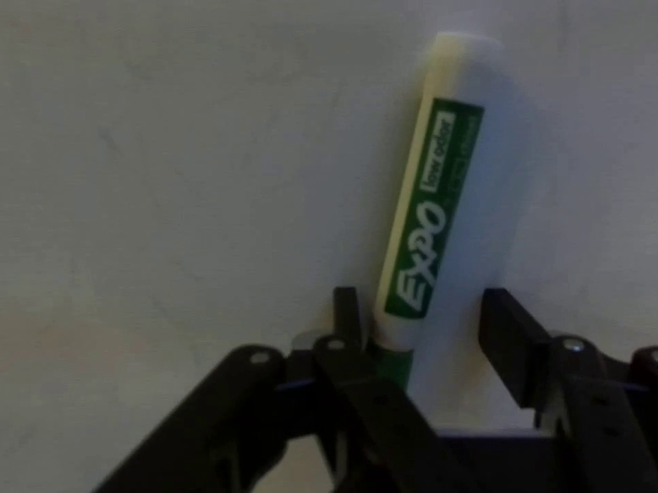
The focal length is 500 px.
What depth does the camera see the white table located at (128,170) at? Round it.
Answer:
16 centimetres
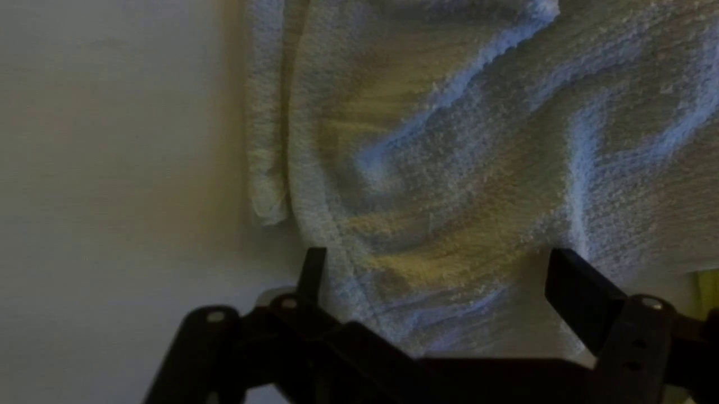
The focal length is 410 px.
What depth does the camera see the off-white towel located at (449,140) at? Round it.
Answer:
16 centimetres
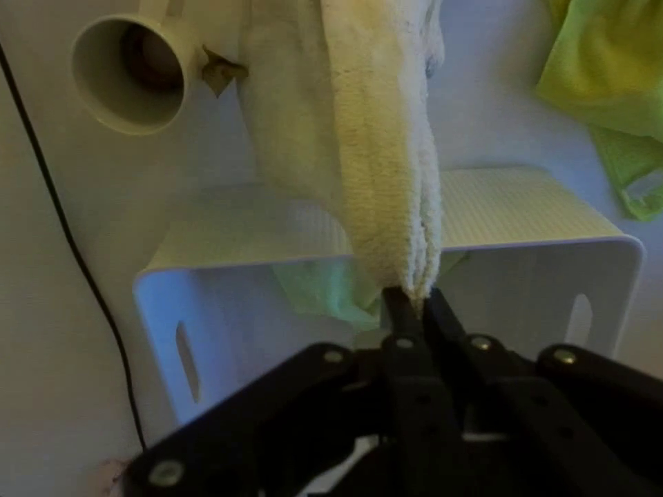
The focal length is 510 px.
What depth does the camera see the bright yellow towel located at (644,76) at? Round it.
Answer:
41 centimetres
